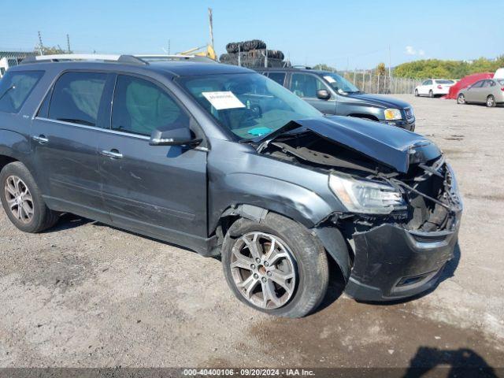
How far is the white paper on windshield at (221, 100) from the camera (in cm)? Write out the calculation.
Opposite edges: (201, 93), (245, 106)
Real size ≈ 39.2 cm
Apparent size = √((245 - 201)² + (106 - 93)²) = 46 px
Focal length ≈ 430 px
Depth = focal length × real size / apparent size = 430 × 39.2 / 46 = 366.4 cm
